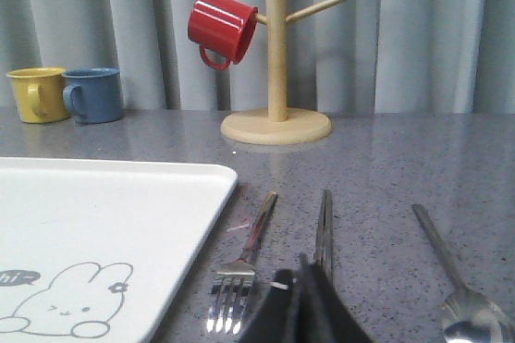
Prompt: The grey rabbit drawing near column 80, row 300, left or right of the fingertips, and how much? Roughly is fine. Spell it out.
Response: one hundred twenty-nine millimetres left

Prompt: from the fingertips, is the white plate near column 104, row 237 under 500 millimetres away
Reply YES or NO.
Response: YES

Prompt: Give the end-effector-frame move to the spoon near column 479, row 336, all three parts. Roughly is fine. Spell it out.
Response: ninety-three millimetres right / eighty-nine millimetres down / ninety-seven millimetres forward

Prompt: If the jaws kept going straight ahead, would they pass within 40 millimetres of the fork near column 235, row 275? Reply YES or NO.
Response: NO

